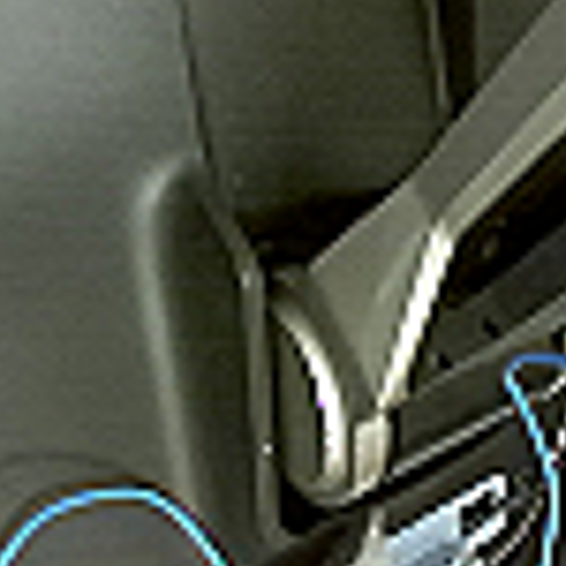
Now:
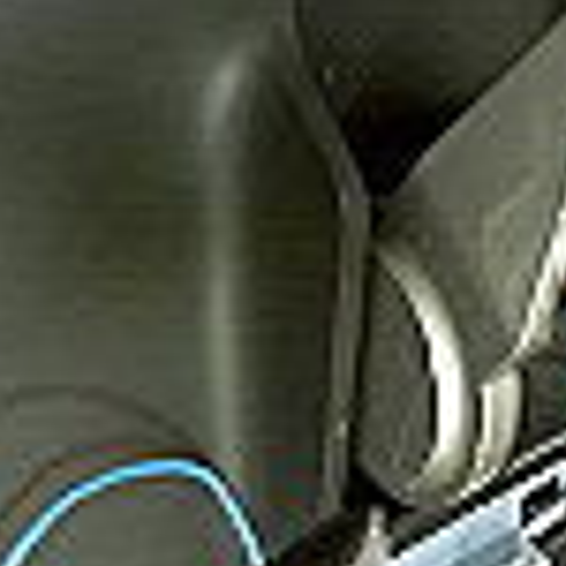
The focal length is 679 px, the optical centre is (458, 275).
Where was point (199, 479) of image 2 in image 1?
[153, 503]
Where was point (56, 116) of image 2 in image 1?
[27, 237]
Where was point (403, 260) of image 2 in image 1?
[295, 317]
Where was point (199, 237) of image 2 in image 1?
[141, 313]
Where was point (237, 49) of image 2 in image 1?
[157, 174]
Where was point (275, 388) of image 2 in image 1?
[210, 424]
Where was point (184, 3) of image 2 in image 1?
[115, 148]
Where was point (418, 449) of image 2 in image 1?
[317, 458]
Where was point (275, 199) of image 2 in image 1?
[194, 279]
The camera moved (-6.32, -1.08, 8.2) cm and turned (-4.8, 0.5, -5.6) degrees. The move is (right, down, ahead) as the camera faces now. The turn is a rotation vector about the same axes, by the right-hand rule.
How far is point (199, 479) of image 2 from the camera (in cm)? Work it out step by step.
Same point in image 1: (153, 503)
Lens distortion: small
With the camera's turn undone = (153, 503) rotated by (4.8, -0.5, 5.6) degrees = (135, 412)
Disparity in y = 412 - 479 = -67 px
Pixels from centre = 412 - 275 = 137 px
Depth = (focal length * move down - pixels from centre * move ahead) / disparity = (679 * (-1.08) - 137 * 8.2) / (-67) = (-733.32 - 1123.4) / (-67) = -1856.72 / (-67) = 27.7 cm
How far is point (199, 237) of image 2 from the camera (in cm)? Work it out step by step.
Same point in image 1: (141, 313)
Lens distortion: small
With the camera's turn undone = (141, 313) rotated by (4.8, -0.5, 5.6) degrees = (134, 225)
Disparity in x = 134 - 199 = -65 px
Pixels from centre = 134 - 458 = -324 px
Depth = (focal length * move right - pixels from centre * move ahead) / disparity = (679 * (-6.32) - (-324) * 8.2) / (-65) = (-4291.28 - (-2656.8)) / (-65) = -1634.48 / (-65) = 25.1 cm
